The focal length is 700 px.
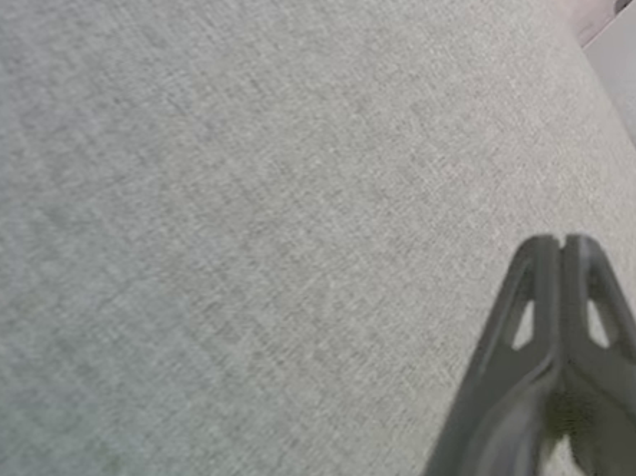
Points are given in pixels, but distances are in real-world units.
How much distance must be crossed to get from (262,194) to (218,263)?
0.020 m

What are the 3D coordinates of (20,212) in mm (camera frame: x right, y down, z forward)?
(-47, -5, 137)

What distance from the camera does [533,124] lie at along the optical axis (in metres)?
0.270

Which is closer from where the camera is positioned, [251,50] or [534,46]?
[251,50]

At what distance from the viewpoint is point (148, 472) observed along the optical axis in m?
0.137

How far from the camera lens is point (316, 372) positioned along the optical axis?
0.164 m

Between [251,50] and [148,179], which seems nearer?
[148,179]

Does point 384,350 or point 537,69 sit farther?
point 537,69

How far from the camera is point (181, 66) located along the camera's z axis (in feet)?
0.545

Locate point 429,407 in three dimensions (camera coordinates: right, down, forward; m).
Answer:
(0.028, 0.043, 0.181)

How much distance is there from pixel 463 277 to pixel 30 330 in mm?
111

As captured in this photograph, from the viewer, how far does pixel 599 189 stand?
29.7 cm

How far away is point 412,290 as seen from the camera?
0.190m

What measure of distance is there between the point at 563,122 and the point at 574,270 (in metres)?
0.227

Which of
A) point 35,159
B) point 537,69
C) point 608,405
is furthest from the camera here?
point 537,69

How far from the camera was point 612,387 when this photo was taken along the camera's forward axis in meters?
0.069

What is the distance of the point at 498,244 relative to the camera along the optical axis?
0.729 feet

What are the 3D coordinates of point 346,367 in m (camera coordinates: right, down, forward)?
(0.007, 0.030, 0.169)

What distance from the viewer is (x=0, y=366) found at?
0.129 meters

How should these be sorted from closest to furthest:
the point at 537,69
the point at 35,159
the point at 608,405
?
the point at 608,405 → the point at 35,159 → the point at 537,69

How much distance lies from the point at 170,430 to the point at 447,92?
0.139 meters

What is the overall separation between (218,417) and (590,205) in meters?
0.194
